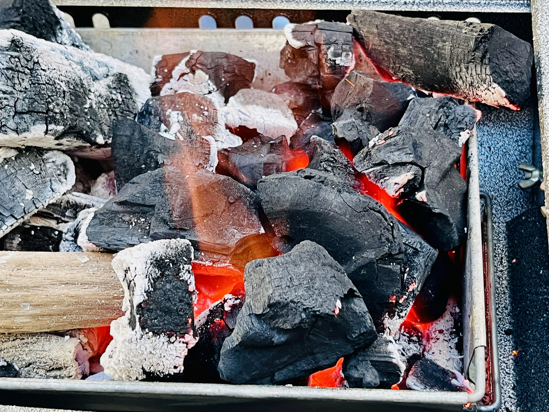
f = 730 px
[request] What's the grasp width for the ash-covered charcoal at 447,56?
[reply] That'd be about 5.3 centimetres.
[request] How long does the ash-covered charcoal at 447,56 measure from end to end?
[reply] Roughly 14.0 centimetres.
